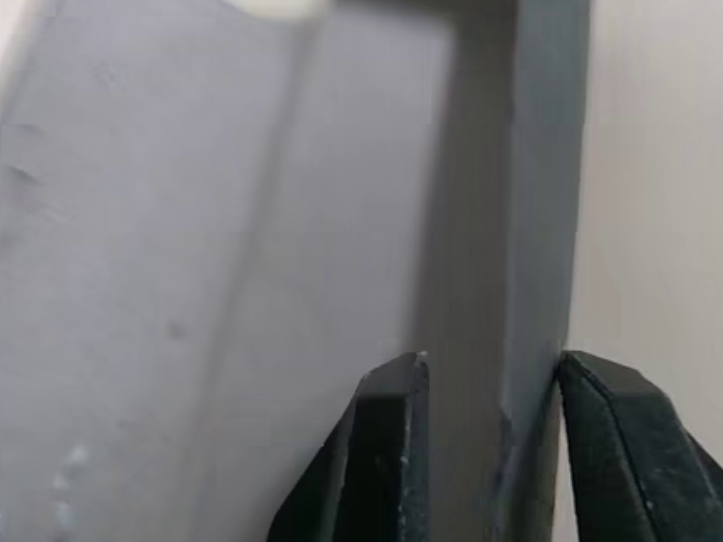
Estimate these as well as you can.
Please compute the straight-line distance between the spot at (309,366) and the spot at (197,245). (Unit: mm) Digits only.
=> 33
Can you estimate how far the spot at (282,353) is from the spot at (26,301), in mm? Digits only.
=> 43
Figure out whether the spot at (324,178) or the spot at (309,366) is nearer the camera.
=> spot at (309,366)
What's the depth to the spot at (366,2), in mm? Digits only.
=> 149
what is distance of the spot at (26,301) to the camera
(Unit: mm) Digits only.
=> 114
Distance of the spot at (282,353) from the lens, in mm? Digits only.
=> 112
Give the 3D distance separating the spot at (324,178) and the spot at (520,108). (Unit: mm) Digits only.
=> 39
